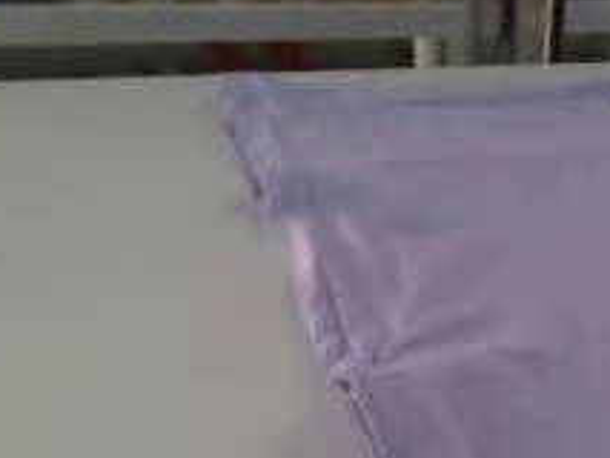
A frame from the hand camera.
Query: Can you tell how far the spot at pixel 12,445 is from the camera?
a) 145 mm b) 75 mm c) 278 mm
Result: c)
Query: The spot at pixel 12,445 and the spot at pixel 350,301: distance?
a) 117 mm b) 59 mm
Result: a)
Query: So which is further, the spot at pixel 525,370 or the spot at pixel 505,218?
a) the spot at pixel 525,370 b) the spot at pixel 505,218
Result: b)
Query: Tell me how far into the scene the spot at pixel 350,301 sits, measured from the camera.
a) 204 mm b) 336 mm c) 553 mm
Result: b)
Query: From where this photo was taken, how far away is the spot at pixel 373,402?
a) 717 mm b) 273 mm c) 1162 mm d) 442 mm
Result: b)
